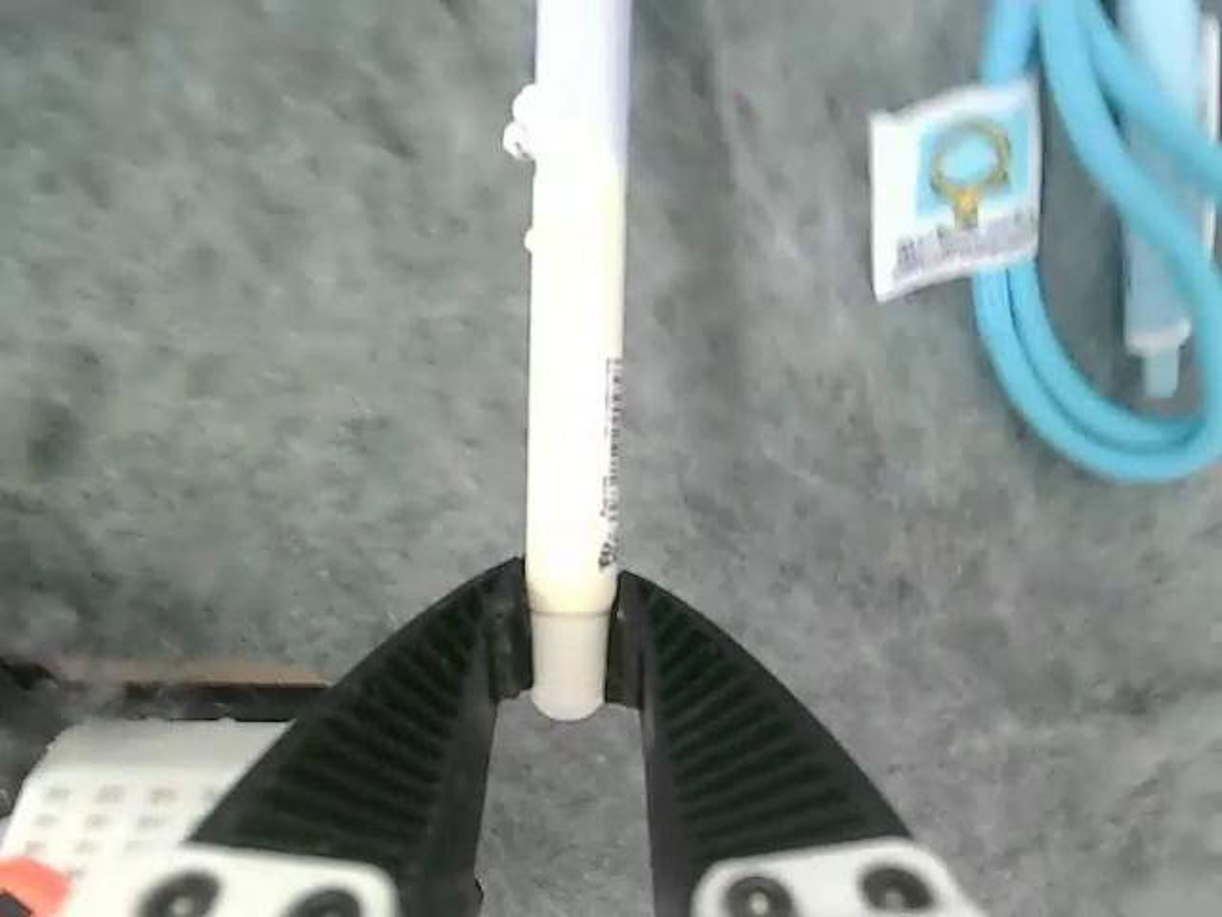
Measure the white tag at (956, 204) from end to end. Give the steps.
Real size ~ 3.0 cm
Endpoints: (955, 90), (958, 275)
Size in pixels = sqrt((958 - 955)**2 + (275 - 90)**2) = 185 px
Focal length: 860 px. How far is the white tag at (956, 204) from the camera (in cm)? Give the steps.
Depth = focal length * real size / size in pixels = 860 * 3.0 / 185 = 13.9 cm
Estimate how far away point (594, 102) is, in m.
0.118
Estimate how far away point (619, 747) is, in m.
0.195
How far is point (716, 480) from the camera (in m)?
0.170
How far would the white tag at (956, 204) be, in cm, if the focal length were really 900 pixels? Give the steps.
Depth = focal length * real size / size in pixels = 900 * 3.0 / 185 = 14.6 cm
